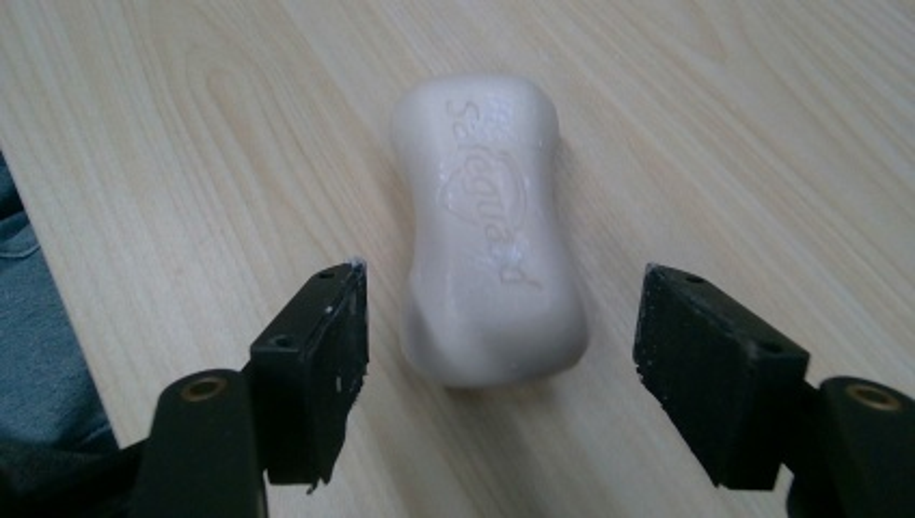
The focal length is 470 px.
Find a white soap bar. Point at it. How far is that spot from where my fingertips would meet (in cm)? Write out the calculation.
Where the fingertips would meet: pixel (493, 286), depth ≈ 11.2 cm
White soap bar: pixel (493, 311), depth ≈ 11.5 cm
Ahead = object depth − fingertip depth = 11.5 − 11.2 = 0.3 cm
Right of the fingertips ≈ 0.0 cm
Down from the fingertips ≈ 0.6 cm
Total distance = √(ahead² + right² + down²) = √(0.3² + 0.0² + 0.6²) = 0.7 cm
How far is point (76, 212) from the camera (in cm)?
15.1
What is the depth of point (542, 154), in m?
0.131
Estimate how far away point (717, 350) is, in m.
0.073
